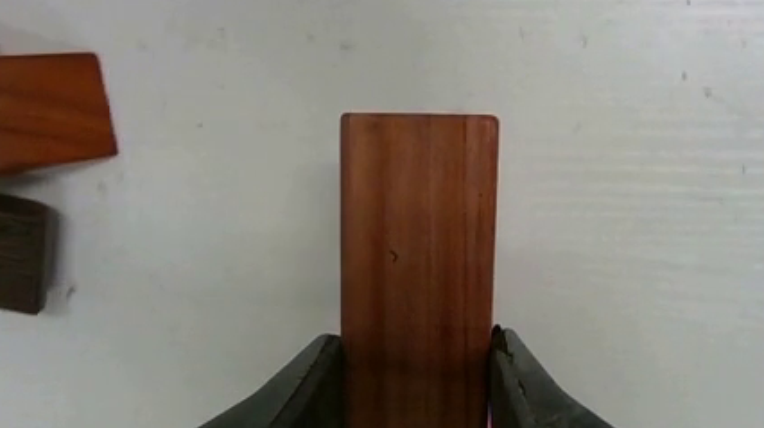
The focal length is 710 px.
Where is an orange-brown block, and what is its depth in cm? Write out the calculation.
Location: (6, 115)
Endpoints: (7, 56), (25, 171)
Size in pixels = √((25 − 7)² + (171 − 56)²) = 116 px
Actual size ≈ 3.1 cm
Depth = focal length × actual size ÷ size in pixels = 710 × 3.1 ÷ 116 = 19.0 cm
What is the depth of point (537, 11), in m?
0.18
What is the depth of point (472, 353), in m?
0.14
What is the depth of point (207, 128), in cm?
19.9
